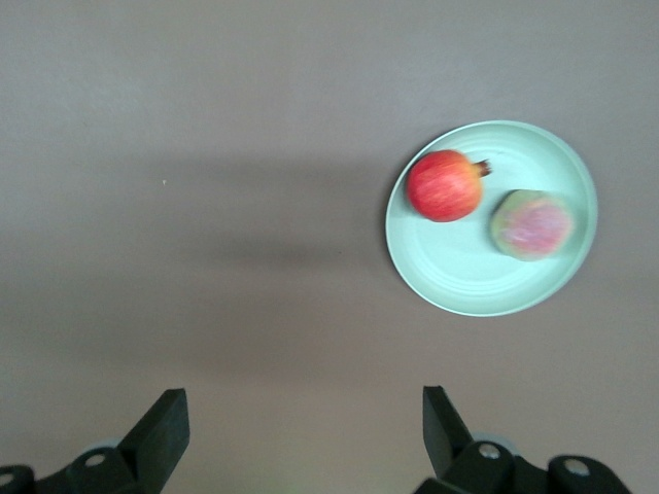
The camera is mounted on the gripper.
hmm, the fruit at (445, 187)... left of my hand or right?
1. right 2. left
1. right
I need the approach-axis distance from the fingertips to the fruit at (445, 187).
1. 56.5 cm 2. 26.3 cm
2. 26.3 cm
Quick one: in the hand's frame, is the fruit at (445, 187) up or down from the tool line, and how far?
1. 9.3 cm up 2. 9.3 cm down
1. 9.3 cm up
